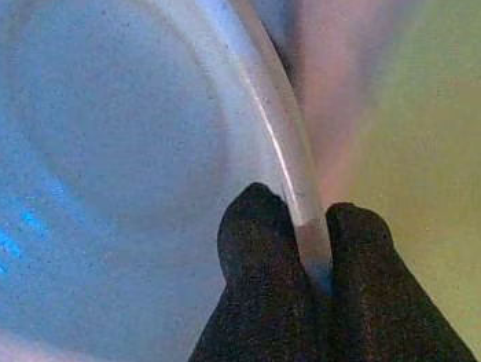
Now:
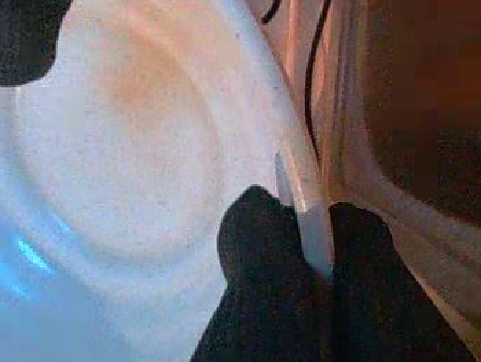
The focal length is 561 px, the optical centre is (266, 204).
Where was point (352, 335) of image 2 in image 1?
on the gripper
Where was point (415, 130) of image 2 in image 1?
out of view
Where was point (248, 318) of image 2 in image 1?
on the gripper
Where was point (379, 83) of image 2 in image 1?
out of view
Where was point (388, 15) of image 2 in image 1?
out of view
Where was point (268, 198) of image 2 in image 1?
on the gripper
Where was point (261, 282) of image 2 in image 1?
on the gripper
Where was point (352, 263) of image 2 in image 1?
on the gripper
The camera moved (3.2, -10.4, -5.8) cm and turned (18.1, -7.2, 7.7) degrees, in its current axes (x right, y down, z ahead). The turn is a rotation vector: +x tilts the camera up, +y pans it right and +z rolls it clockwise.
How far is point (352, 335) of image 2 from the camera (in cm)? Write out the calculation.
Same point in image 1: it moves with the camera, so can't triangulate
Depth by eye ≈ 7.0 cm
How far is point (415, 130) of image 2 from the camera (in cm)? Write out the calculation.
Same point in image 1: out of view, so can't triangulate
Depth by eye ≈ 39.3 cm
